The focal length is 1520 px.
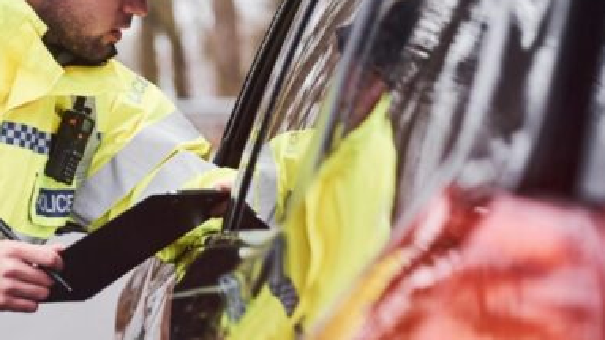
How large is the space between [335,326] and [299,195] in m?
0.26

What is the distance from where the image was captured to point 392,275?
1274 millimetres

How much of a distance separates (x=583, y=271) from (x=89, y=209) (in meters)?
2.20

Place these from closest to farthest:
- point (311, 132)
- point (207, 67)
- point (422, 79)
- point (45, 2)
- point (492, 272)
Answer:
point (492, 272) → point (422, 79) → point (311, 132) → point (45, 2) → point (207, 67)

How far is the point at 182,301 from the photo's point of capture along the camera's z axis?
1.95 meters

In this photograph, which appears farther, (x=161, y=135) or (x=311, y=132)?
(x=161, y=135)

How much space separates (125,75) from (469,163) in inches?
84.0

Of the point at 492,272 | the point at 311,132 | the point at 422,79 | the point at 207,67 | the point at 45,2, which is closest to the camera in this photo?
the point at 492,272

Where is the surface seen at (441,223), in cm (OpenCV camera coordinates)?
(12, 4, 128)

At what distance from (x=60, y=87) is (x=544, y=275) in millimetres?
1851

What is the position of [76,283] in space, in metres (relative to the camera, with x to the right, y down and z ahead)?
(-0.37, 0.19, 2.50)

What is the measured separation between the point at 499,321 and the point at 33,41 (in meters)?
1.70

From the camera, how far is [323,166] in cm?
149

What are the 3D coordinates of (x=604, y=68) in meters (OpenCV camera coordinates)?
(0.26, -0.09, 1.29)

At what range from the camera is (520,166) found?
1253mm

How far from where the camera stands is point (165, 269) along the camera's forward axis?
270 centimetres

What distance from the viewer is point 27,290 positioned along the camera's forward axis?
2430 millimetres

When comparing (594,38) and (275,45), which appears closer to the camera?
(594,38)

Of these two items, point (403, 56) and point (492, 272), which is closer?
point (492, 272)

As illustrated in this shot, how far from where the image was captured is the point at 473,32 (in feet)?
4.50

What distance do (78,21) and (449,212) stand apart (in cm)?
180

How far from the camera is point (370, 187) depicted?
1438 millimetres

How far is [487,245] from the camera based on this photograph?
1235mm
